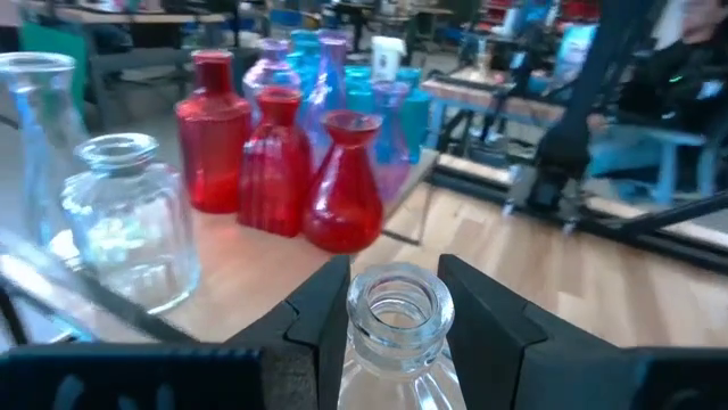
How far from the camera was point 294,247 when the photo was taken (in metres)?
0.290

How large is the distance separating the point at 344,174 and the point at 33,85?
0.182 metres

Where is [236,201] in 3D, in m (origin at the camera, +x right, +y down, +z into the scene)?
(-0.113, -0.006, 0.318)

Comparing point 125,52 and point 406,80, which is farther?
point 125,52

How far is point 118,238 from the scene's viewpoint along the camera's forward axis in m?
0.190

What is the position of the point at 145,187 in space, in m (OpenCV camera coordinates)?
(-0.118, -0.011, 0.196)

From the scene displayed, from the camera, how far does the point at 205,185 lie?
0.304 m

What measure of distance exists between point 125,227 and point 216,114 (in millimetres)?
125

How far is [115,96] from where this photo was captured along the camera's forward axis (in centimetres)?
328.6

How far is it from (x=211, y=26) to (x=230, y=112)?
12.903 feet

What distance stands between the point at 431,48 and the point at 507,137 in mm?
2683

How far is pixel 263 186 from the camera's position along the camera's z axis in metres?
0.289

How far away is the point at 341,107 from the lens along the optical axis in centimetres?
36.7

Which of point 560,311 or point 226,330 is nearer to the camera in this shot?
point 226,330

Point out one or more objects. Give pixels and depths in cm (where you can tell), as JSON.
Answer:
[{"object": "clear bottle", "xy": [32, 137]}, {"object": "clear jar", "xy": [125, 222]}, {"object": "shelf", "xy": [269, 269], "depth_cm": 26.4}, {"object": "vase", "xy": [396, 306], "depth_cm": 8.6}]

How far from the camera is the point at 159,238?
0.670 ft

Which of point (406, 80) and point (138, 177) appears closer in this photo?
point (138, 177)

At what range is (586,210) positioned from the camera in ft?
2.259
